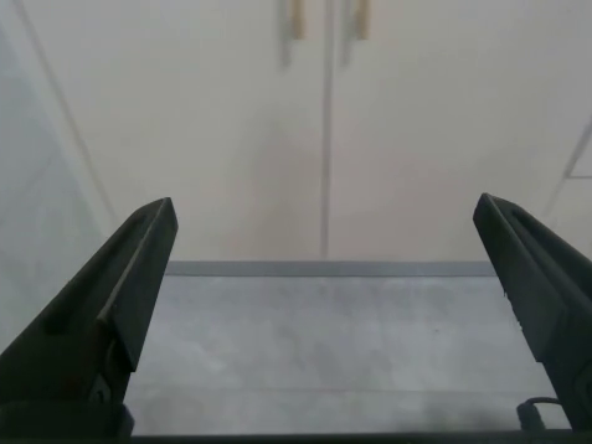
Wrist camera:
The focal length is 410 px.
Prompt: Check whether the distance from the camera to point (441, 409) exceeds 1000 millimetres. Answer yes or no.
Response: no

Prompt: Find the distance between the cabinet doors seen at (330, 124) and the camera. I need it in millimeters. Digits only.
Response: 626

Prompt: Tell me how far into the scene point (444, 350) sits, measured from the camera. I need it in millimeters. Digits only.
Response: 809

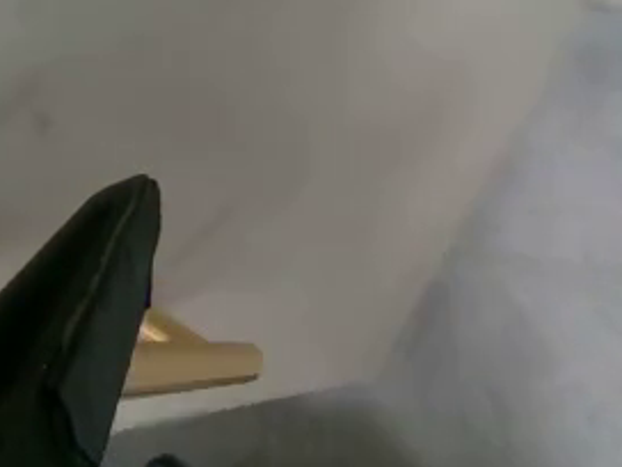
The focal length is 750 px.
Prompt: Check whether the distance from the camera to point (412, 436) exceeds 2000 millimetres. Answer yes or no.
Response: no

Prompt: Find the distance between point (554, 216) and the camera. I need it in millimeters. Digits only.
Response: 765

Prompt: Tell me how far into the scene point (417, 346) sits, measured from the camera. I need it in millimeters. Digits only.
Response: 781

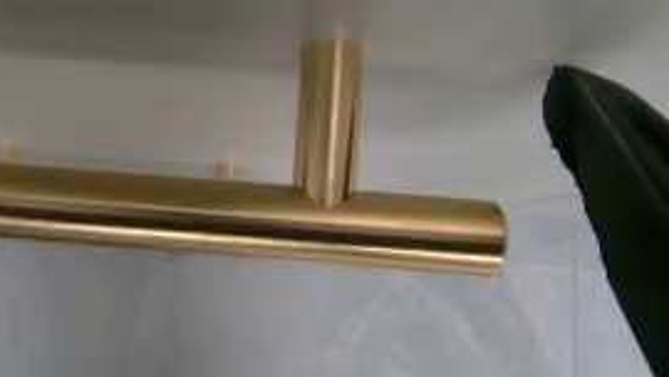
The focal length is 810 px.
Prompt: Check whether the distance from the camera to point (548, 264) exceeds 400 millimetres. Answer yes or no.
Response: yes

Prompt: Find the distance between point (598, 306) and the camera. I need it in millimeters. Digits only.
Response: 586

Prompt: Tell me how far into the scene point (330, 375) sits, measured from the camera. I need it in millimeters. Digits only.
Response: 550

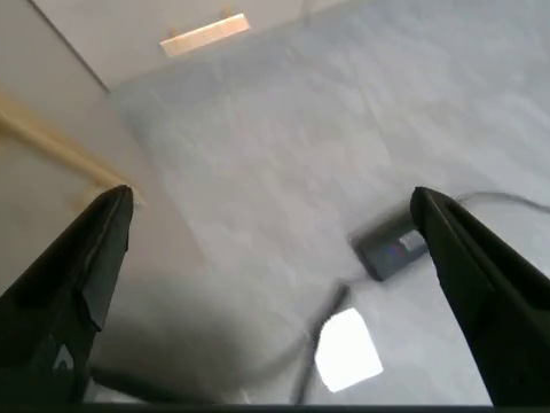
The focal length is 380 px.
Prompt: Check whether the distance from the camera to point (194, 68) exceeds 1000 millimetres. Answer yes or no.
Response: no

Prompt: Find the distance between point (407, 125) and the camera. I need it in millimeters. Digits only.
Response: 854

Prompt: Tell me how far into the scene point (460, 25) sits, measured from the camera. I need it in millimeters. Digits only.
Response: 901

